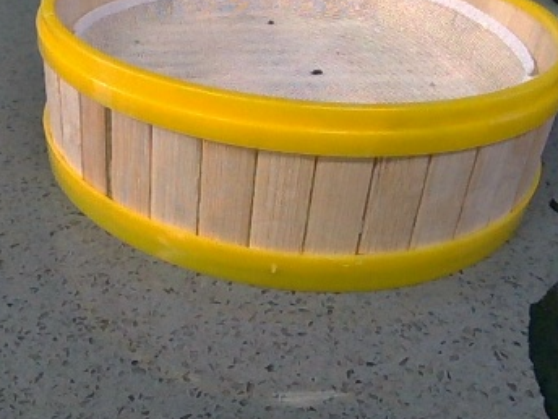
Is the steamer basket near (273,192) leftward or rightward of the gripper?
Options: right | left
right
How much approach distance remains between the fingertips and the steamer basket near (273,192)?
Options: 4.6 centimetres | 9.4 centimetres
9.4 centimetres
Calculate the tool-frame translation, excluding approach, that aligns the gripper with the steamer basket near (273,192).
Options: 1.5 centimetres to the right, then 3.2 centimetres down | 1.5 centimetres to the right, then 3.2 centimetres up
1.5 centimetres to the right, then 3.2 centimetres down
